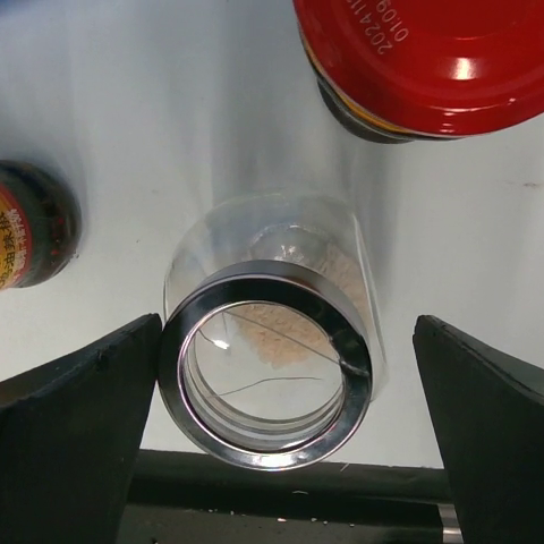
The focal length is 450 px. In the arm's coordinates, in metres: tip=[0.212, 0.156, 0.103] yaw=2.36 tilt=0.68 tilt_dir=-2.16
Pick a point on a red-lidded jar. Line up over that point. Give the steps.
Red-lidded jar: pixel (467, 57)
Spot straight below the gripper: (314, 270)
Offset right in the picture ≈ 0.041 m
Offset up in the picture ≈ 0.071 m
Picture right, in the arm's axes = (cos(yaw), sin(yaw)) = (cos(2.36), sin(2.36)) = (-0.710, 0.704)
Picture up, in the arm's axes = (-sin(yaw), cos(yaw)) = (-0.704, -0.710)
Move = offset right × picture right + offset up × picture up = 0.041 × (-0.710, 0.704) + 0.071 × (-0.704, -0.710) = (-0.079, -0.022) m
New position = tip + move = (0.212, 0.156) + (-0.079, -0.022) = (0.133, 0.134) m
Length of the move = √((-0.079)² + (-0.022)²) = 0.082 m
Lined up before moving (within 0.02 m)? 0.082 ≥ 0.02, so no
